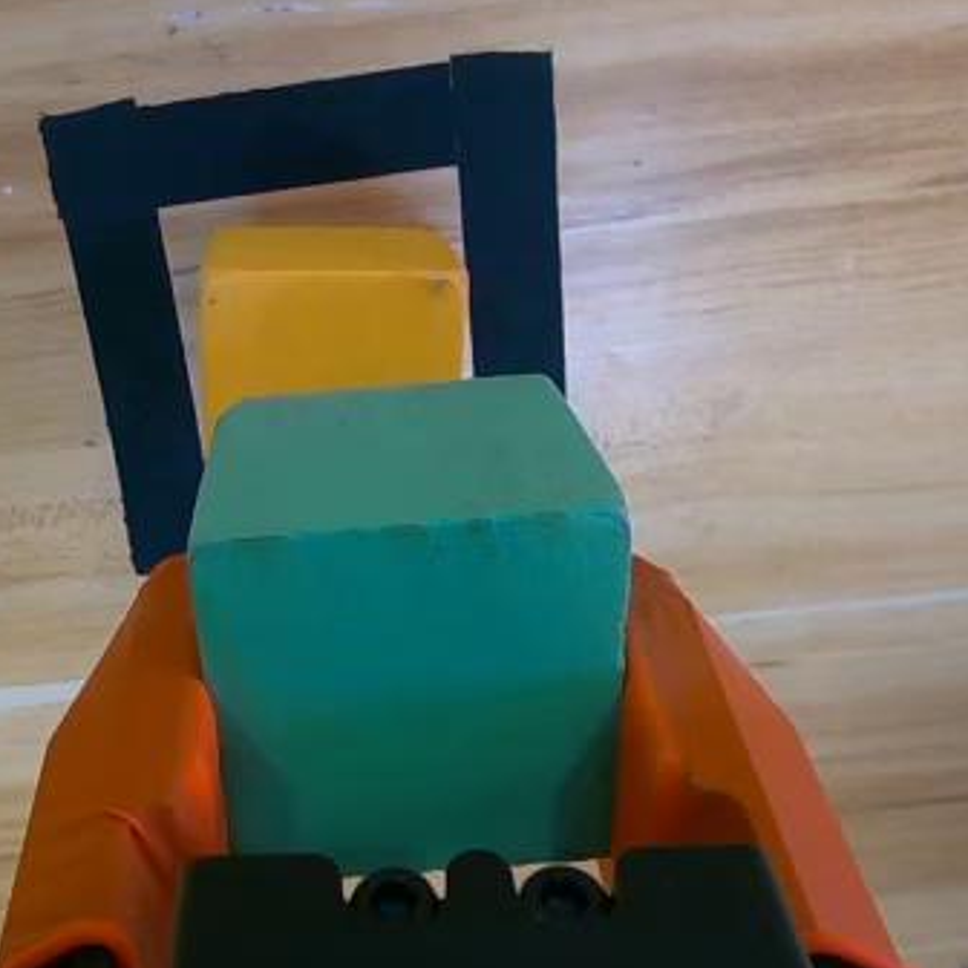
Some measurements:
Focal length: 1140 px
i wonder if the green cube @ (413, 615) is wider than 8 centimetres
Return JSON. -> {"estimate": false}
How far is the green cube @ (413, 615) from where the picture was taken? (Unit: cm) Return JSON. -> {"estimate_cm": 10.9}
